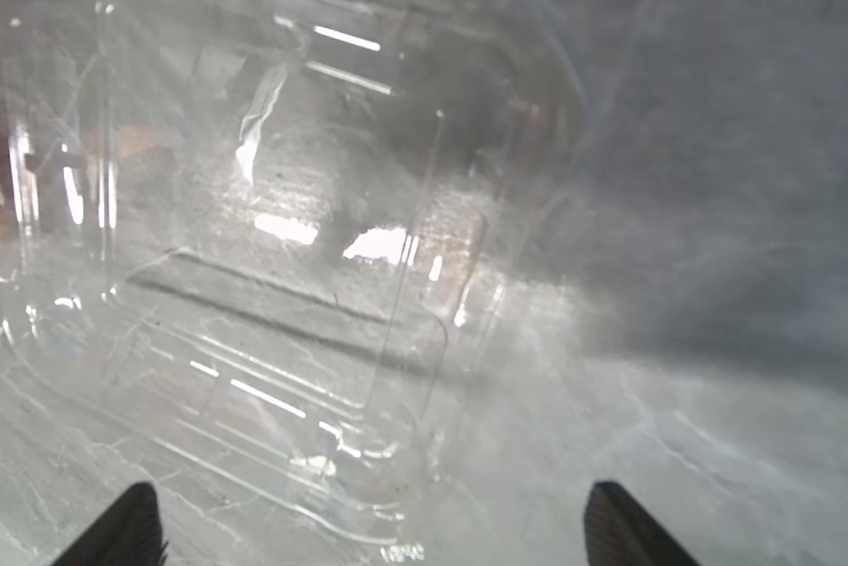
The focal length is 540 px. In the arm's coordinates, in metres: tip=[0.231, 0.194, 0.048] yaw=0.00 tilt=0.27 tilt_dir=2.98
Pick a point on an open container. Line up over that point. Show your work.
Open container: at (254, 202)
Going straight down, the gripper lands at: (419, 366)
Gap right in the picture ~ -0.039 m
Gap up in the picture ~ 0.036 m
Picture right, in the arm's axes = (cos(yaw), sin(yaw)) = (cos(0.00), sin(0.00)) = (1.000, 0.000)
Picture up, in the arm's axes = (-sin(yaw), cos(yaw)) = (0.000, 1.000)
Move = gap right * picture right + gap up * picture up = -0.039 * (1.000, 0.000) + 0.036 * (0.000, 1.000) = (-0.039, 0.036) m
Goal = tip + move = (0.231, 0.194) + (-0.039, 0.036) = (0.192, 0.230) m
Distance to move = sqrt((-0.039)**2 + 0.036**2) = 0.053 m
Lined up before moving (within 0.02 m)? 0.053 >= 0.02, so no
